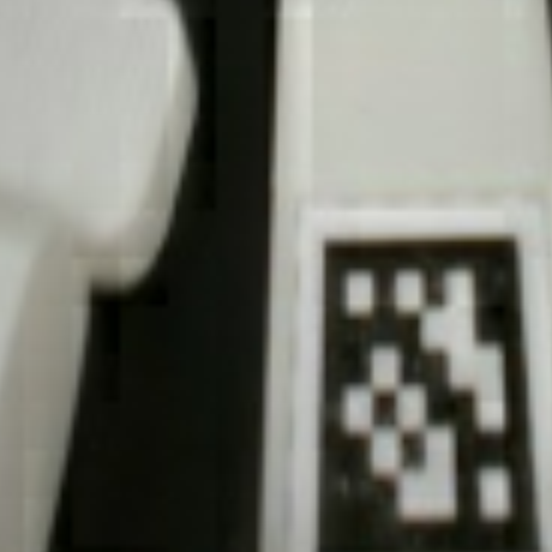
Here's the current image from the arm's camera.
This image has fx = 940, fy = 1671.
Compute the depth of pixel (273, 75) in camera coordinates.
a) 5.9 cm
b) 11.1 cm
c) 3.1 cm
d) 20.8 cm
d) 20.8 cm
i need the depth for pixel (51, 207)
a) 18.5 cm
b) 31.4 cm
a) 18.5 cm
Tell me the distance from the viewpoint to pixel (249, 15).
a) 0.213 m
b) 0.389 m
a) 0.213 m
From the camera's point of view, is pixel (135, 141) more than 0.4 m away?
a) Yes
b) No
b) No
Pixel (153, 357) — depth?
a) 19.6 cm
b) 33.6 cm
a) 19.6 cm
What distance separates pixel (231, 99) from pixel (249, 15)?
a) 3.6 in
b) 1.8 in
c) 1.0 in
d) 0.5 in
d) 0.5 in
